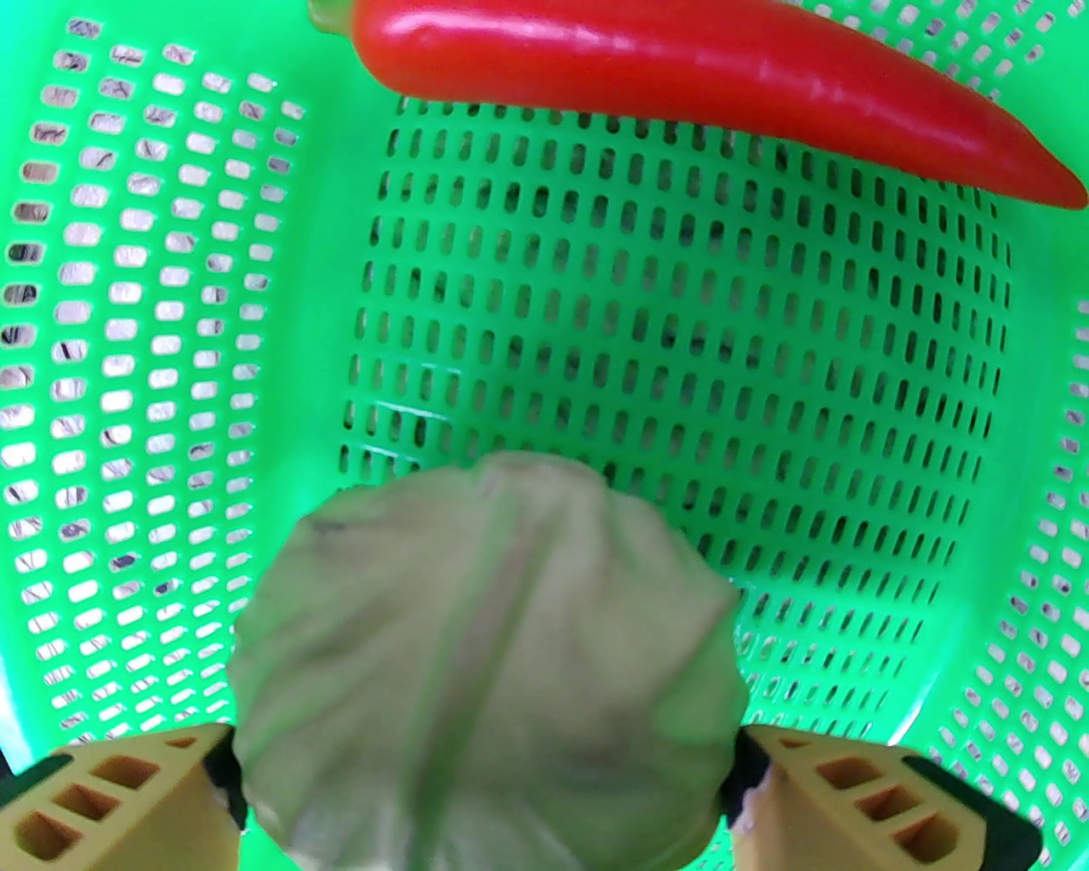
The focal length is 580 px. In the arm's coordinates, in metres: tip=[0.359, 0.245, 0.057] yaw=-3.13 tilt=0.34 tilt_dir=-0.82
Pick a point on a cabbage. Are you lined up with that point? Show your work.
Cabbage: pixel (485, 663)
Spot straight below the gripper: (504, 724)
Error right in the image ≈ -0.001 m
Error up in the image ≈ 0.022 m
Image right, in the arm's axes = (cos(yaw), sin(yaw)) = (cos(-3.13), sin(-3.13)) = (-1.000, -0.012)
Image up, in the arm's axes = (-sin(yaw), cos(yaw)) = (0.012, -1.000)
Move = error right × image right + error up × image up = -0.001 × (-1.000, -0.012) + 0.022 × (0.012, -1.000) = (0.001, -0.022) m
Goal = tip + move = (0.359, 0.245) + (0.001, -0.022) = (0.360, 0.223) m
Distance to move = √(0.001² + (-0.022)²) = 0.022 m
Lined up (within 0.02 m)? 0.022 ≥ 0.02, so no
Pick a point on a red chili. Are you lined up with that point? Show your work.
Red chili: pixel (681, 76)
Spot straight below the gripper: (504, 724)
Error right in the image ≈ 0.027 m
Error up in the image ≈ 0.114 m
Image right, in the arm's axes = (cos(yaw), sin(yaw)) = (cos(-3.13), sin(-3.13)) = (-1.000, -0.012)
Image up, in the arm's axes = (-sin(yaw), cos(yaw)) = (0.012, -1.000)
Move = error right × image right + error up × image up = 0.027 × (-1.000, -0.012) + 0.114 × (0.012, -1.000) = (-0.026, -0.114) m
Goal = tip + move = (0.359, 0.245) + (-0.026, -0.114) = (0.333, 0.131) m
Distance to move = √((-0.026)² + (-0.114)²) = 0.117 m
Lined up (within 0.02 m)? 0.117 ≥ 0.02, so no
